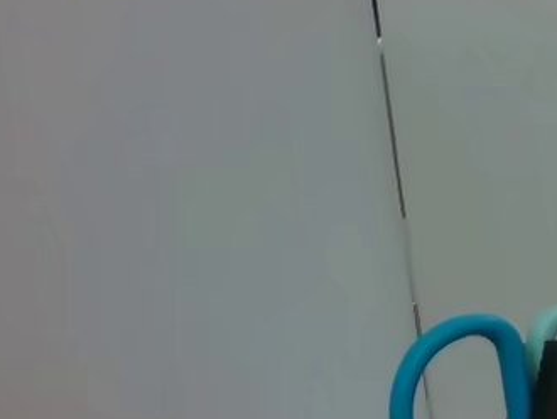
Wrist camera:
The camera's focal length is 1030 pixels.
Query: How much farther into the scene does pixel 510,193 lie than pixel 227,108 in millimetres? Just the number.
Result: 127
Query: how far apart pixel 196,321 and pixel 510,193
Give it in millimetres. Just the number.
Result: 270
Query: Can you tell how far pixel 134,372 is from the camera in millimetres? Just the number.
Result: 490
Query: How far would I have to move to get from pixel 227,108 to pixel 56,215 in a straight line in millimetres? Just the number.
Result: 144
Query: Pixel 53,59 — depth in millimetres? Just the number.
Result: 468
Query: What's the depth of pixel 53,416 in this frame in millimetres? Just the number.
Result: 447
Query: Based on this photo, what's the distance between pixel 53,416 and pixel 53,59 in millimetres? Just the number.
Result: 156
